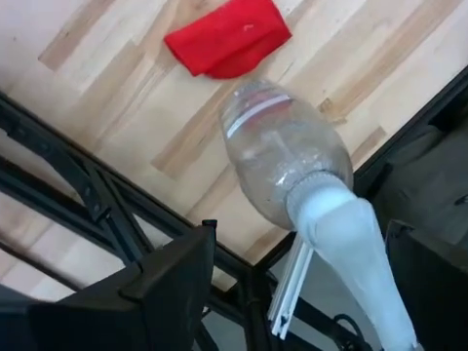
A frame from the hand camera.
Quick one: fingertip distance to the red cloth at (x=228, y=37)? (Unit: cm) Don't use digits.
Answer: Twenty-four centimetres
